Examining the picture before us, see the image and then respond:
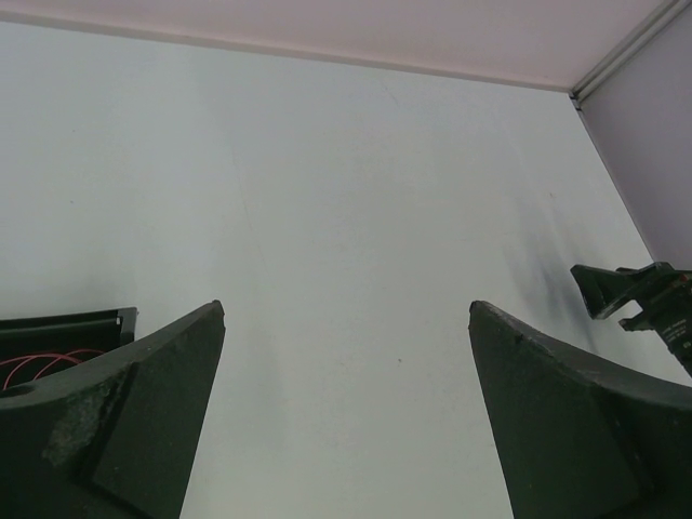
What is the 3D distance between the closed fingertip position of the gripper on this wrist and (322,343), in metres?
0.313

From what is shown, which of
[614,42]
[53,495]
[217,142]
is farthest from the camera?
[614,42]

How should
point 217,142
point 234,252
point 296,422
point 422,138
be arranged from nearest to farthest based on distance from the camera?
point 296,422 → point 234,252 → point 217,142 → point 422,138

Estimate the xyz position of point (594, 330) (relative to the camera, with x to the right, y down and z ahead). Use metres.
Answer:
(0.350, 0.097, 0.600)

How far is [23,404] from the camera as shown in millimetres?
64

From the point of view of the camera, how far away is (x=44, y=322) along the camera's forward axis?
13.57 inches

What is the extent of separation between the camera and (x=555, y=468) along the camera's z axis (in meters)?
0.089

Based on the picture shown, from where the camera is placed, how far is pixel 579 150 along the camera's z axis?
77.7cm

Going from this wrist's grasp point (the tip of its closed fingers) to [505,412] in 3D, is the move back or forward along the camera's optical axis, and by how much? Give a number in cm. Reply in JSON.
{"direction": "back", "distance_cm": 3.2}

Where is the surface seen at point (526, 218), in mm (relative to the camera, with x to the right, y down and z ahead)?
(271, -67, 647)

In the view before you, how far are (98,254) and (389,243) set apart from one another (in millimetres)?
323

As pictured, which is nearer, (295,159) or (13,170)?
(13,170)

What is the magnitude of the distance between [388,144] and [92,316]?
43.3cm

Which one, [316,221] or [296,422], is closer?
[296,422]

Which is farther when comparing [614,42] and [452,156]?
[614,42]

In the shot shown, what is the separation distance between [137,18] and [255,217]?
0.314m

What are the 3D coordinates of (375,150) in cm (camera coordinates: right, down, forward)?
(3.7, -15.8, 59.6)

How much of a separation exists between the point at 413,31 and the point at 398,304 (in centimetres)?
44.5

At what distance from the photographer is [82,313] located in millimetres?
359

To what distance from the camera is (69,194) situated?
16.79 inches

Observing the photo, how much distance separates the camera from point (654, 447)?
0.060m

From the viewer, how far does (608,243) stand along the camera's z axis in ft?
2.274

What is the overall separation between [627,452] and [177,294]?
1.366 feet

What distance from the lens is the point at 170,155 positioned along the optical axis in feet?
1.585

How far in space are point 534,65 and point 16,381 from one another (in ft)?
2.974

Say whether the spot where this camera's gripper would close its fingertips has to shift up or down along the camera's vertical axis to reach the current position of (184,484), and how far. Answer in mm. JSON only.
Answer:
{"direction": "down", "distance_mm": 44}

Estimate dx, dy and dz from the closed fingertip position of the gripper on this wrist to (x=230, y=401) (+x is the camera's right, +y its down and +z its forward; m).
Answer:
(-0.111, 0.114, 0.249)
